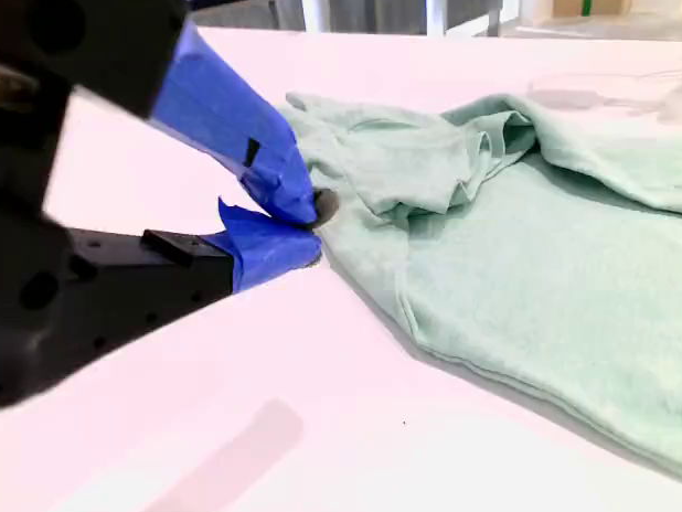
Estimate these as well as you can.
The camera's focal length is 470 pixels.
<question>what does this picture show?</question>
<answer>a black gripper with blue-wrapped fingers is holding a light green cloth item on a white surface.</answer>
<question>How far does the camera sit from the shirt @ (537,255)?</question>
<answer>20.6 centimetres</answer>
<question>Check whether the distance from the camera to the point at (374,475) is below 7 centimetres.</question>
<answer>Nope</answer>
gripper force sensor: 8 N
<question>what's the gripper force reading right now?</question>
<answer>8 N</answer>
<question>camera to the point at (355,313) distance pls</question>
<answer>18.7 centimetres</answer>
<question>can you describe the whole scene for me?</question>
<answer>a black gripper with blue tape on its fingertips is pinching the edge of a pale green piece of fabric. the fabric is partly bunched up and partly spread out on a bright white surface. part of a room, with something brown like a box, shows at the top edge.</answer>
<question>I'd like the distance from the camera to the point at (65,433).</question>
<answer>15.2 centimetres</answer>
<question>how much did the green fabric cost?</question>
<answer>can't tell from the photo</answer>
